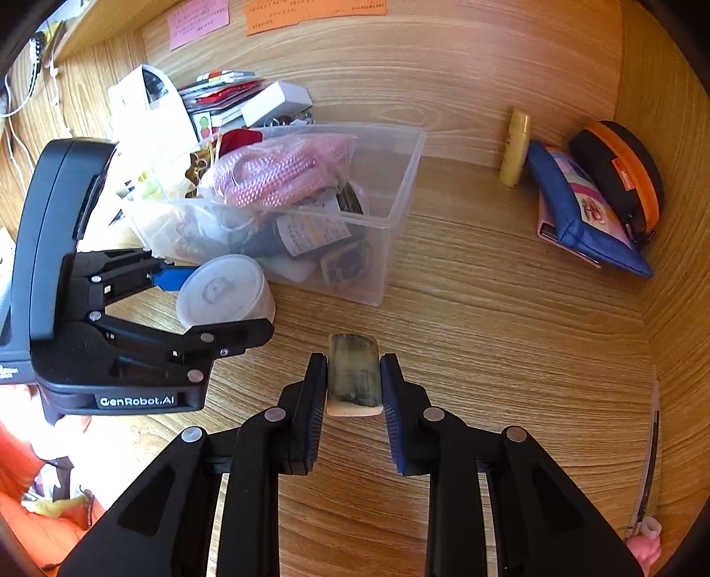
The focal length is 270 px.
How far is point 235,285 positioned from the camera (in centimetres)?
16.6

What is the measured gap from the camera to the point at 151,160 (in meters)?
0.324

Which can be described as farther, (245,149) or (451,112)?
(451,112)

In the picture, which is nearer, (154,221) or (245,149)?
(245,149)

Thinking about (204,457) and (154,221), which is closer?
(204,457)

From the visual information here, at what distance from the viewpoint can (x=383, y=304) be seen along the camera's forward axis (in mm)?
187

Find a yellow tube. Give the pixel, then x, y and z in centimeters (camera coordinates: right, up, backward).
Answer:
[515, 147], at (19.2, 17.3, -24.3)

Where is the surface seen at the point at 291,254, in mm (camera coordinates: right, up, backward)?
(-38, 26, -170)

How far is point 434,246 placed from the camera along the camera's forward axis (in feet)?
0.724

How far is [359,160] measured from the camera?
26.0 centimetres

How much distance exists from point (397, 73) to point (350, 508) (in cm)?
42.7

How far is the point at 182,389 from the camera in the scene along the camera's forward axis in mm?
90

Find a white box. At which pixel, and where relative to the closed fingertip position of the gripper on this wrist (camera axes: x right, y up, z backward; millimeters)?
(275, 102), offset (-96, 278, -144)

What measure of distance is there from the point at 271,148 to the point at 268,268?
0.087 m

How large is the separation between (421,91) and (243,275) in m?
0.316

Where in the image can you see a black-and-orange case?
(621, 173)

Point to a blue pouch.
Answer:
(581, 213)

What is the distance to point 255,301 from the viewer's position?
15.8 centimetres

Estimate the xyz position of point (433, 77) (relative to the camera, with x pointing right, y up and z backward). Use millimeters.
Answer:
(104, 275, -254)

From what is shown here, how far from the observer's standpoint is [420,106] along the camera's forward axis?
29.2cm

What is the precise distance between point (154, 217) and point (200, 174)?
61 millimetres

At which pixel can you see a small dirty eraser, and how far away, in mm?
[354,375], 116 mm
